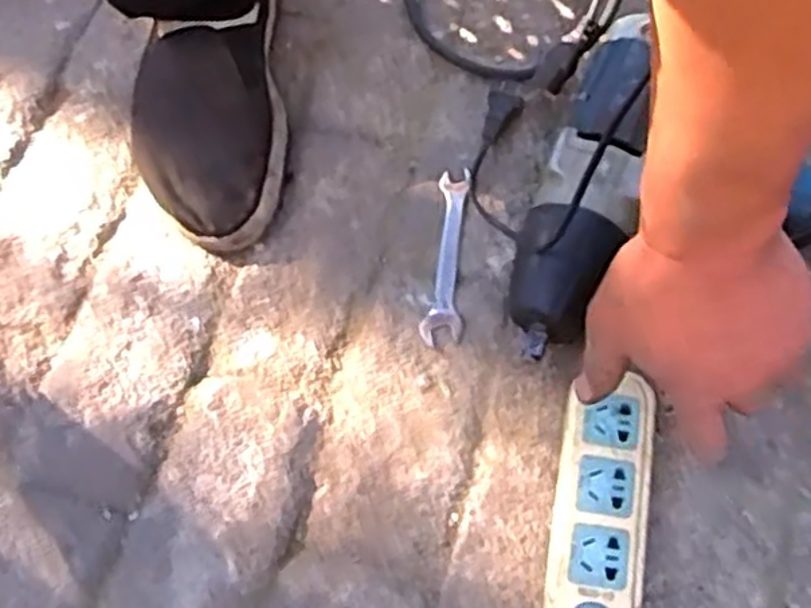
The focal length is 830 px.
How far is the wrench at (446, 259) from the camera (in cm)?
59.3
